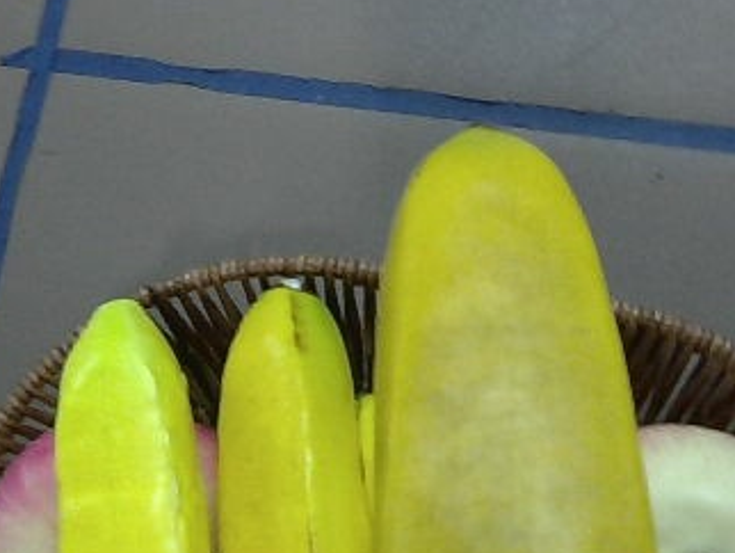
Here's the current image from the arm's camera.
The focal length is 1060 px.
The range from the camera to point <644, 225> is 38.0cm.
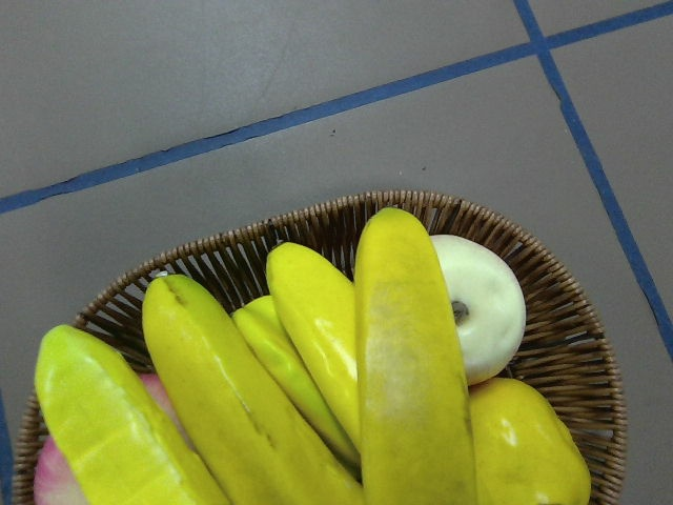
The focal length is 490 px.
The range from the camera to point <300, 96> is 32.7cm.
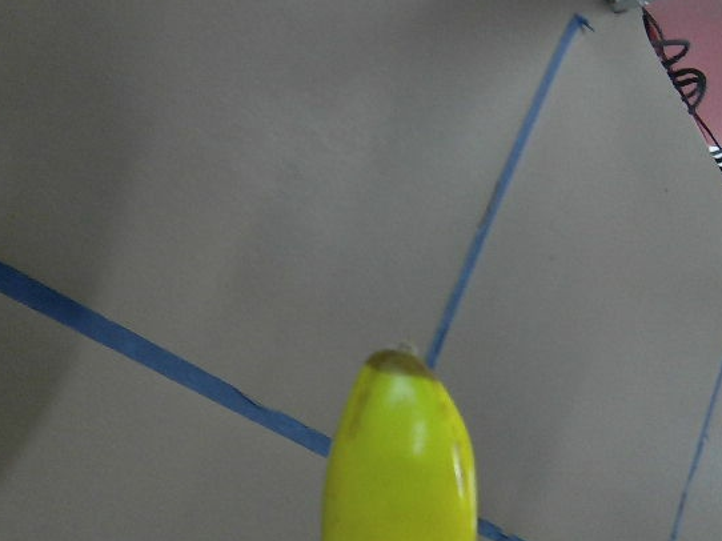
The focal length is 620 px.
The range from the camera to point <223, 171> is 28.1cm.
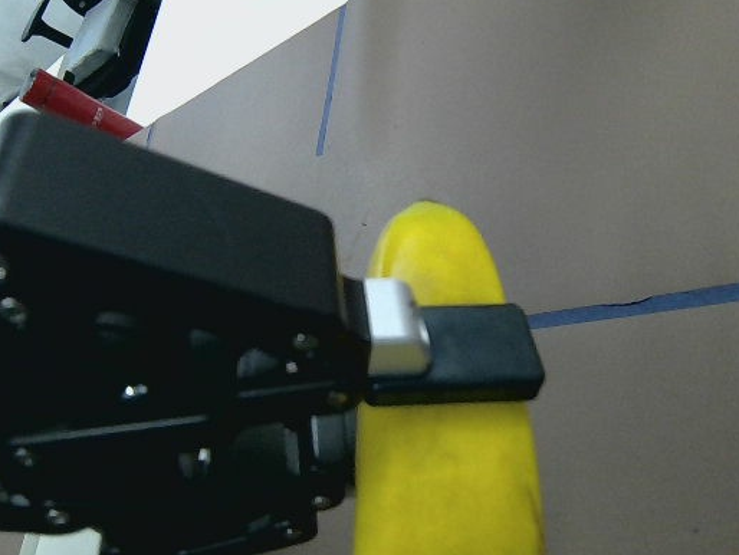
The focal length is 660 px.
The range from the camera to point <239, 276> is 10.5cm.
